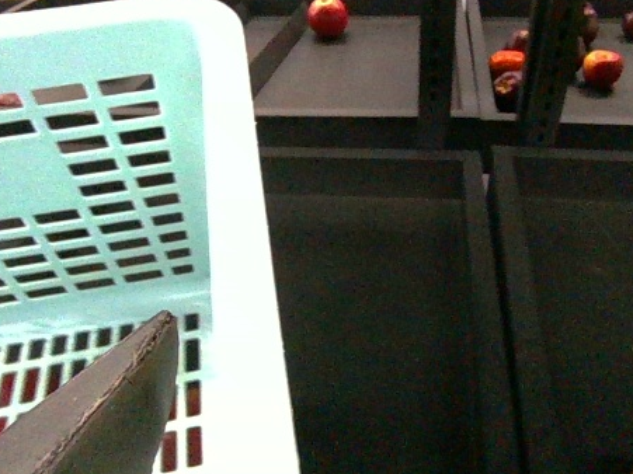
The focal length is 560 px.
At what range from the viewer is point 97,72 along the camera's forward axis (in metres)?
0.267

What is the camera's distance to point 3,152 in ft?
0.947

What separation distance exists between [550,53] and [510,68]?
0.339 m

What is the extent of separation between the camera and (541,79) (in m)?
0.738

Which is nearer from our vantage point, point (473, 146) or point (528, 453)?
point (528, 453)

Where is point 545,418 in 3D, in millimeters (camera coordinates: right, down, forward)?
(195, 155, 468)

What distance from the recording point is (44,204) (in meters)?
0.313

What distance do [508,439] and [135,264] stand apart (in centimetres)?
32.7

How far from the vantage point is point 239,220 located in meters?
0.186

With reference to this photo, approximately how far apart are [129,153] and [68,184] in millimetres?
41

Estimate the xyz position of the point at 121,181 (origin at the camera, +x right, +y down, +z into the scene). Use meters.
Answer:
(-0.109, -0.031, 0.321)

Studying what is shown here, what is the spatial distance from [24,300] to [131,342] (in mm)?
320

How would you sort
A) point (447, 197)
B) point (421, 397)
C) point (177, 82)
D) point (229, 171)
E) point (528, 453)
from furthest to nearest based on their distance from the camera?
point (447, 197), point (421, 397), point (528, 453), point (177, 82), point (229, 171)

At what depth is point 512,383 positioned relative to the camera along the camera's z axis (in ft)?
1.684

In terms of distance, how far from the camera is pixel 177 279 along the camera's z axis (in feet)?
1.227

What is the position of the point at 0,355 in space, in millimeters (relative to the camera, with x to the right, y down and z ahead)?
(-198, 74, 369)

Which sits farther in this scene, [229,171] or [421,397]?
[421,397]

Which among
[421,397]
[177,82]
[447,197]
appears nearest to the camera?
[177,82]

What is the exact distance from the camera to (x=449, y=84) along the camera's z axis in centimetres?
76.6

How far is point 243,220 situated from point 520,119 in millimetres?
710

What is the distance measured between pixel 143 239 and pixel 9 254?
0.074 meters

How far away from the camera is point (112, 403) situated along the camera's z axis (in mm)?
80

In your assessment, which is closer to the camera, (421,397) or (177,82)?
(177,82)
